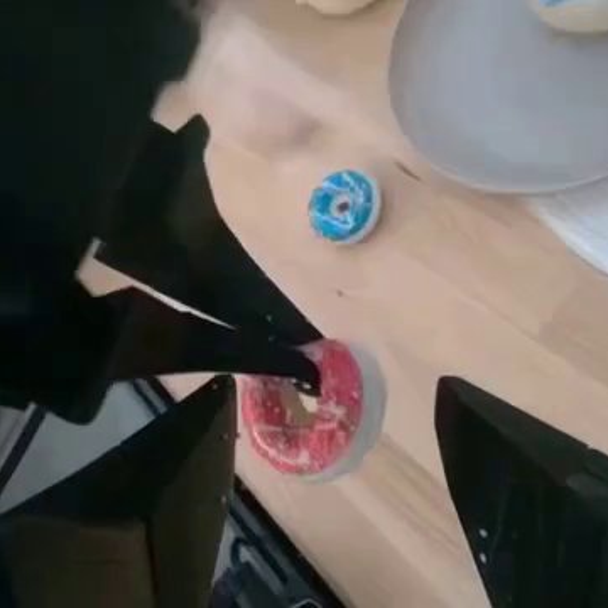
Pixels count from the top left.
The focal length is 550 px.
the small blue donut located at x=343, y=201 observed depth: 14 in
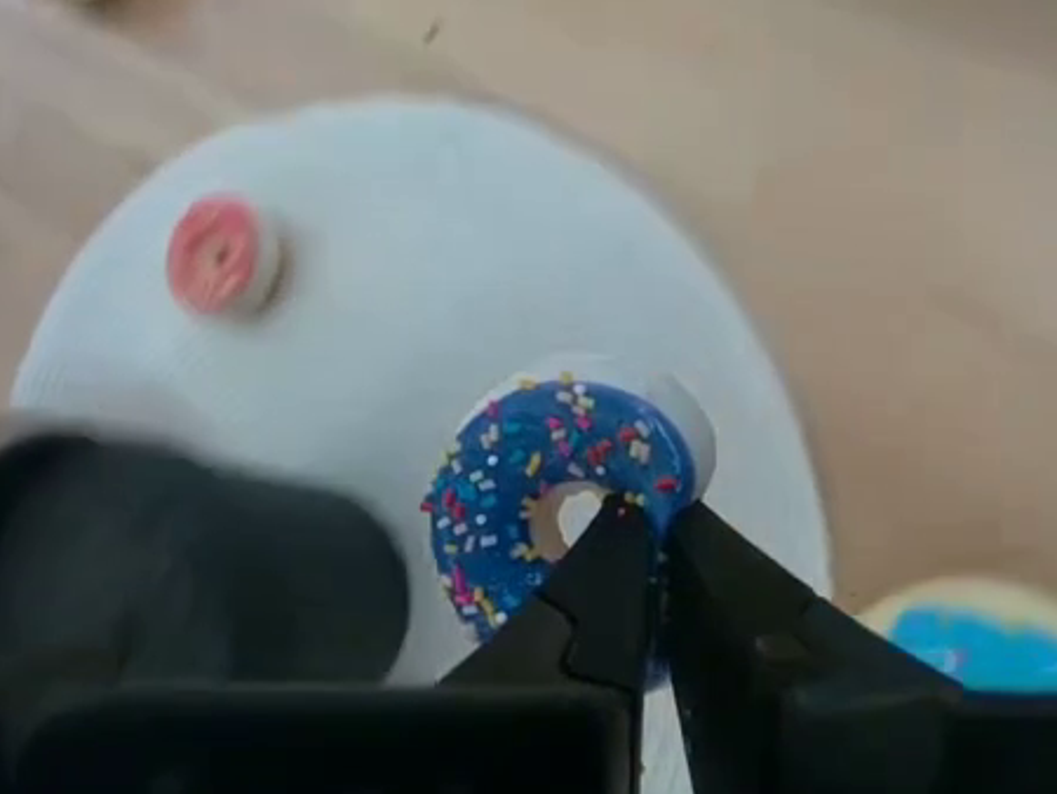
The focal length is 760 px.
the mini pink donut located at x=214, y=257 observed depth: 11 in
